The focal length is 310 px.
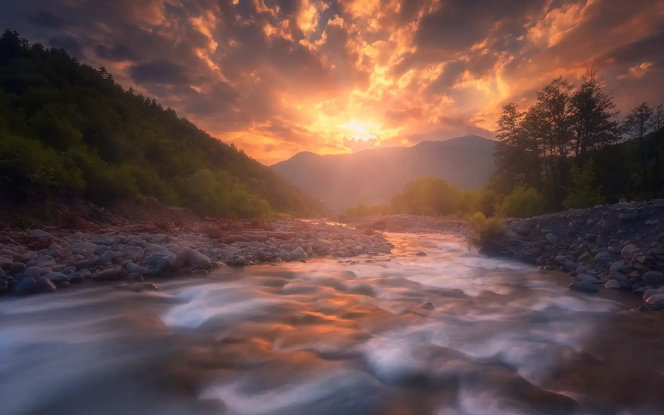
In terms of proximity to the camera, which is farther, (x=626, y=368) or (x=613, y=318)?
(x=613, y=318)

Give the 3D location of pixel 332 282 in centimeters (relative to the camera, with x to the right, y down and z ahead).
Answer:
(8, 164, 669)

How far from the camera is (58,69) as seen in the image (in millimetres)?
29040

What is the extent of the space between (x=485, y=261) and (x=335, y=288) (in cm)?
508

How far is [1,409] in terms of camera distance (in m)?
2.95

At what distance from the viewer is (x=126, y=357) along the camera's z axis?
3666 mm

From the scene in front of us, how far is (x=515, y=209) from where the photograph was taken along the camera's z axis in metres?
17.9

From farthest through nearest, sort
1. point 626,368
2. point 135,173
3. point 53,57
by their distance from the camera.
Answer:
point 53,57 > point 135,173 > point 626,368

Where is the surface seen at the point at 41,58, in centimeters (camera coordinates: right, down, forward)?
(-2418, -1252, 2951)

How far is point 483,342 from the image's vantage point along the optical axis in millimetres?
3750

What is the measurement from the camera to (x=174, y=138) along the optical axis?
36.3m

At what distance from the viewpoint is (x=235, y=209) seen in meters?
21.2

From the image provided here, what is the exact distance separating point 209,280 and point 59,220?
258 inches

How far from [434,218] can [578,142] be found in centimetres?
1187

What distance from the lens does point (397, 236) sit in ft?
56.2

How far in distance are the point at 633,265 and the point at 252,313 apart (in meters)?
7.36

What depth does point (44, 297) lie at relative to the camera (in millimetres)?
5344

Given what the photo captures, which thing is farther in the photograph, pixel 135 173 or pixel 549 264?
pixel 135 173

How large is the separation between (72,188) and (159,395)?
1136 centimetres

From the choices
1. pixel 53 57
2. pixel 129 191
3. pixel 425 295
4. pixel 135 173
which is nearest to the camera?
pixel 425 295

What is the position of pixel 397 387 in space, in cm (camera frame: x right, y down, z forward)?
(67, 177, 292)

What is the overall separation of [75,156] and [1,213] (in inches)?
193

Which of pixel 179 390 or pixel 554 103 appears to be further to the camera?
pixel 554 103
